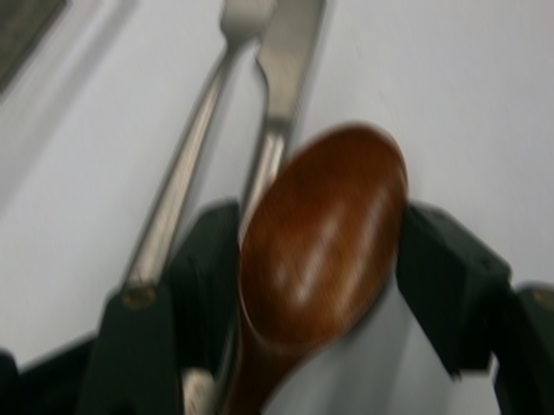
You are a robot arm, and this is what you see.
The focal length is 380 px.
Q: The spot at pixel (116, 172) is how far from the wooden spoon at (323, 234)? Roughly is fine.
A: My estimate is 0.09 metres.
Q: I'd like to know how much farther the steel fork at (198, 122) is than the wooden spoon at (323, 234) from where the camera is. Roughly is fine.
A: The steel fork at (198, 122) is farther by 0.05 metres.
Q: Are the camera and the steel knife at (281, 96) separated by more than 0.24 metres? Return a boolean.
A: false
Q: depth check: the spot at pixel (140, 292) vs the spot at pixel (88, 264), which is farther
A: The spot at pixel (88, 264) is further.
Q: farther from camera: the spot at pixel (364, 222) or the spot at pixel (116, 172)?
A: It's the spot at pixel (116, 172).
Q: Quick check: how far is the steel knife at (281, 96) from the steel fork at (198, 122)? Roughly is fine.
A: Roughly 0.03 metres in a straight line.
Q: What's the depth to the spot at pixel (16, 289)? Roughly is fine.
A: Around 0.13 metres.
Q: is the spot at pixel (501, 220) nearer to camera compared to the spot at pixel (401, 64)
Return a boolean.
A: true
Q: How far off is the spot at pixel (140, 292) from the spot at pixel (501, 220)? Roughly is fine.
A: 0.11 metres
